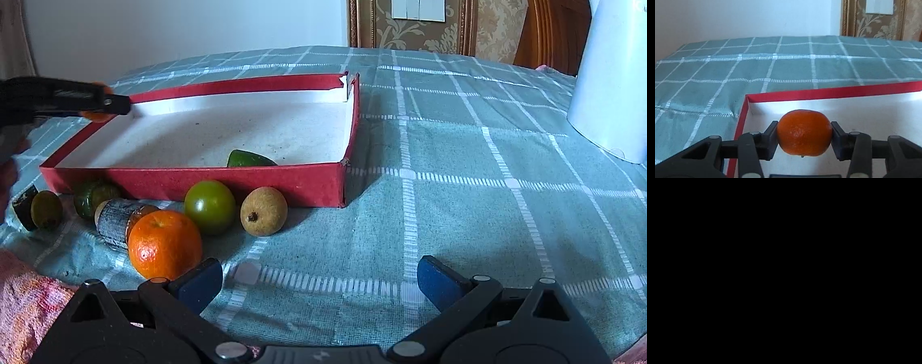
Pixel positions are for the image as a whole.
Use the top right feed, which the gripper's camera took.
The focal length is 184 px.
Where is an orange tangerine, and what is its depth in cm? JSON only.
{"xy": [804, 133], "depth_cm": 11.7}
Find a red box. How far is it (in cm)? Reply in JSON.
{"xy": [835, 93], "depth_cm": 26.1}
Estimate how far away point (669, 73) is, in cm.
37.0
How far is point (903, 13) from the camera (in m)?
0.852
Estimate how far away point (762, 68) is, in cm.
39.0
